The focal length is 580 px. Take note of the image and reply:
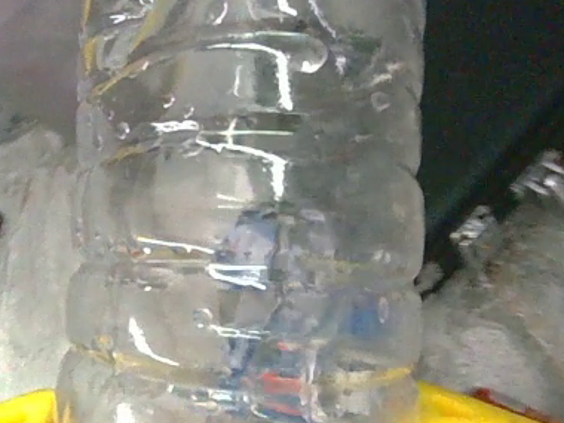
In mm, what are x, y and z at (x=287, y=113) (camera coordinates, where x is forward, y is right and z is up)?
(78, 1, 13)

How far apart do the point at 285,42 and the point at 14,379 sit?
50.3 cm

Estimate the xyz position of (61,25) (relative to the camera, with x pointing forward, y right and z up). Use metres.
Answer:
(0.332, -0.132, 0.111)

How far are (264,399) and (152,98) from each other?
0.143 ft

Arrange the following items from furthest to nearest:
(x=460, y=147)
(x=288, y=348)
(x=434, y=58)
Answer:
(x=434, y=58) → (x=460, y=147) → (x=288, y=348)

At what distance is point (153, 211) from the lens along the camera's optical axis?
0.246ft

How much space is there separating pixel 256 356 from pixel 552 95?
0.304m

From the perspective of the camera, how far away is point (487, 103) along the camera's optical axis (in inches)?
13.15

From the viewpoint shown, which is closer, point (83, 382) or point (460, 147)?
point (83, 382)

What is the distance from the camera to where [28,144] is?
0.648m

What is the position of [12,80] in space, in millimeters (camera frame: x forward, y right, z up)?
(359, -176, 85)

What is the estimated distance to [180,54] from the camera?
8.0cm

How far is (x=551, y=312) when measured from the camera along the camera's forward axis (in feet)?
1.095

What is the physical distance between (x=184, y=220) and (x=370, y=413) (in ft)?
0.105

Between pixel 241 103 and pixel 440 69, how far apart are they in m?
0.306

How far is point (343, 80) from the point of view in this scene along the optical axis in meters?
0.083

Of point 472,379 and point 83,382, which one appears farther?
point 472,379

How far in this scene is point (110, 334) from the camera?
71 mm

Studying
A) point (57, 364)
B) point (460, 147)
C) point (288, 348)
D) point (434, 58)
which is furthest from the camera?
point (57, 364)

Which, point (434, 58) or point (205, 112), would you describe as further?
point (434, 58)

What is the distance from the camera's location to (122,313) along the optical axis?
71 millimetres

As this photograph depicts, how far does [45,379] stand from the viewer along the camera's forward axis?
0.473 metres

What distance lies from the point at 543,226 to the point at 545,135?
0.190 ft
